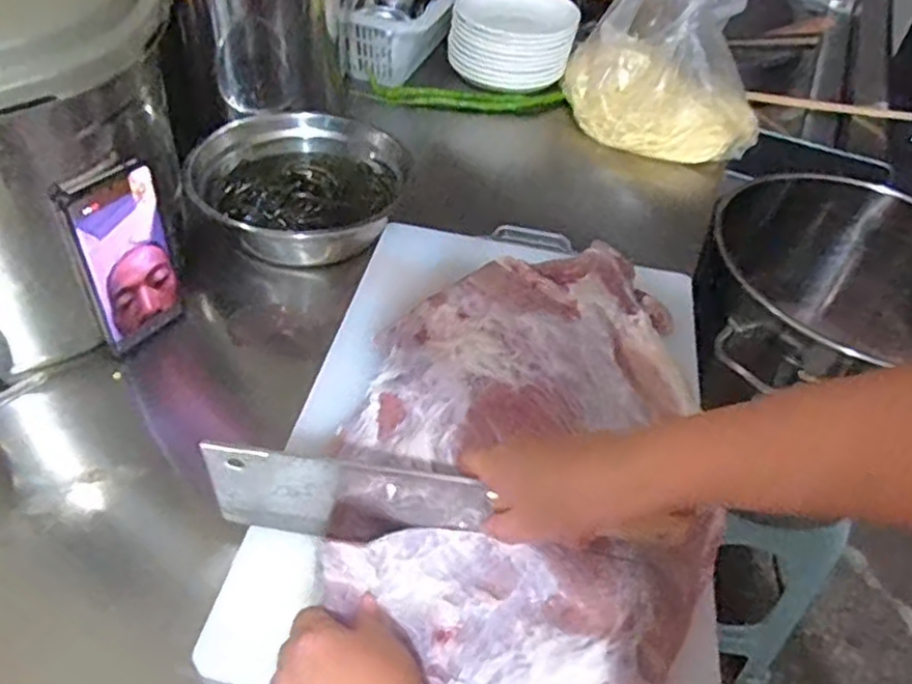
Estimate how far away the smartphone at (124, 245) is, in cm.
59.3
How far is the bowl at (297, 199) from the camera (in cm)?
74.9
